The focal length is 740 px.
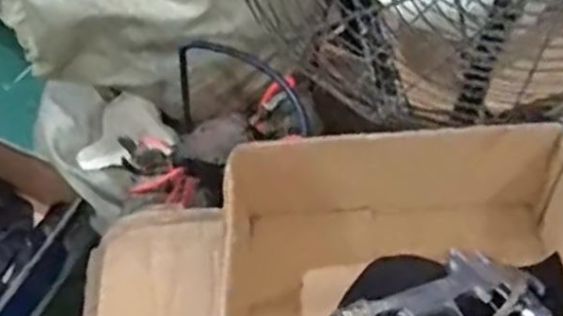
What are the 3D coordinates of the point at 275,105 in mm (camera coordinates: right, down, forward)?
(-10, -83, 1173)

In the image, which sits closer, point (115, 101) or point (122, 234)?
point (122, 234)

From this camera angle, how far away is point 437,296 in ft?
2.18

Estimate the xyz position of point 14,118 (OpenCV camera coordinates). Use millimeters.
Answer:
(-678, -99, 1864)

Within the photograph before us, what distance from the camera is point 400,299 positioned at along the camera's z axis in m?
0.66

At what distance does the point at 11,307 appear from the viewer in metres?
1.43

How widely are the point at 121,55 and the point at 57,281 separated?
51.3cm

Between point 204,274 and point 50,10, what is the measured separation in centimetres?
63.7

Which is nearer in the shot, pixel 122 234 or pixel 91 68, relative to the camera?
pixel 122 234

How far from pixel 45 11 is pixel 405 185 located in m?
0.74

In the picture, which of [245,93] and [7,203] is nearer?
[245,93]

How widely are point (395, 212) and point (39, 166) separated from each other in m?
1.11

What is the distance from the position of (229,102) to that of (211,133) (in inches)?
10.47

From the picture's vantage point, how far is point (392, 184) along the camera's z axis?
2.500 feet

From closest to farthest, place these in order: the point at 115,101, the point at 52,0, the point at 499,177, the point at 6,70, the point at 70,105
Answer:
the point at 499,177 < the point at 52,0 < the point at 115,101 < the point at 70,105 < the point at 6,70

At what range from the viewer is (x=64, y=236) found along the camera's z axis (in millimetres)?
1465

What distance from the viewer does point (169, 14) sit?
4.011 feet

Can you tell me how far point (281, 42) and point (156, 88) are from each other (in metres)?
0.24

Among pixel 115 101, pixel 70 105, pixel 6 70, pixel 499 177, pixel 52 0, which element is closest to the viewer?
pixel 499 177

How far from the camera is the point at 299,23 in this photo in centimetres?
131.6

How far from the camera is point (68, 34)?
1271 millimetres

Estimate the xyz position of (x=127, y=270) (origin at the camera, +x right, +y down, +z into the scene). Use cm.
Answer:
(-16.2, 11.8, 76.6)

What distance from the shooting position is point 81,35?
4.134ft
